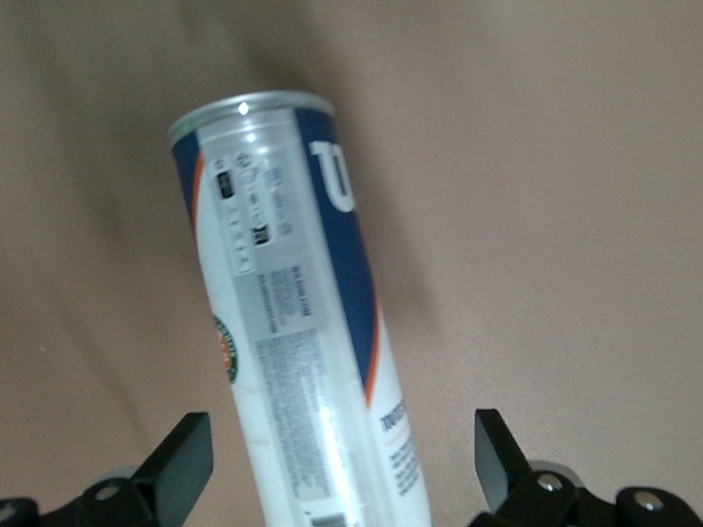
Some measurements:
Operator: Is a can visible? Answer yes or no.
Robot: yes
